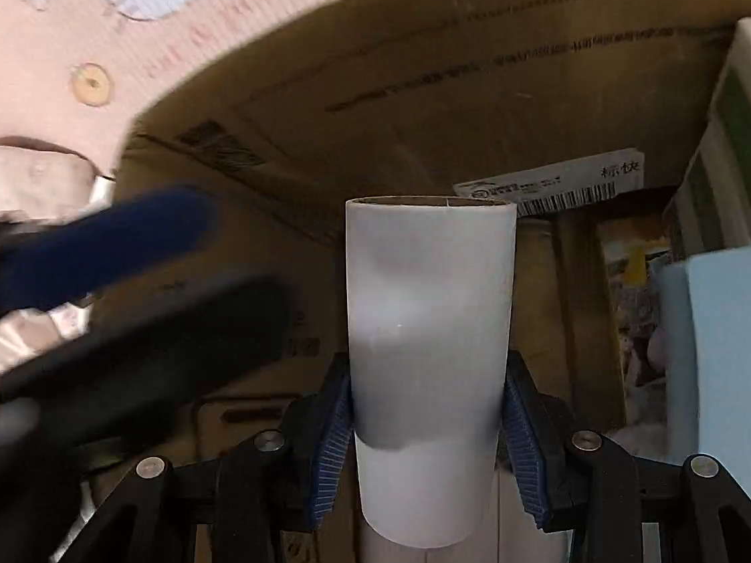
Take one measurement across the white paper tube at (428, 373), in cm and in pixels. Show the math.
Real size ≈ 3.9 cm
Edge pixels: (351, 373), (505, 373)
Size in the image = 505 − 351 = 154 px
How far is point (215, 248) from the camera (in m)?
0.149
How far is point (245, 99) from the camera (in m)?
0.113
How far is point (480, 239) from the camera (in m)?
0.090
